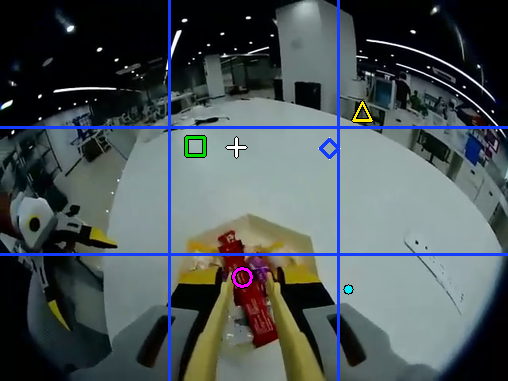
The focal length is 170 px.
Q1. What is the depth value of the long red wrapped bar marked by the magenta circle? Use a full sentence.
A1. The long red wrapped bar marked by the magenta circle has a depth from the camera of 208 millimeters.

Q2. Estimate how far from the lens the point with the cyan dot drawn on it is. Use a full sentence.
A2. Relative to the camera, the point with the cyan dot drawn on it sits at a depth of 192 millimeters.

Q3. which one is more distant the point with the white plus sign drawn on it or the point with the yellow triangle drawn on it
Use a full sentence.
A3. When the point with the white plus sign drawn on it and the point with the yellow triangle drawn on it are compared by camera distance, the farther is the point with the yellow triangle drawn on it.

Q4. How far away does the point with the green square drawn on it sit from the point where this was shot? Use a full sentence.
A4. The z-distance from the camera to the point with the green square drawn on it is 641 millimeters.

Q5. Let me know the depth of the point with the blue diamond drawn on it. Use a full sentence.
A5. Looking through the camera, the point with the blue diamond drawn on it is about 530 millimeters away.

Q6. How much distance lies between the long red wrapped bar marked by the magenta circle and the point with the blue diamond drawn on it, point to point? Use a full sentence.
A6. Measured in 3D, the distance from the long red wrapped bar marked by the magenta circle to the point with the blue diamond drawn on it is 513 millimeters.

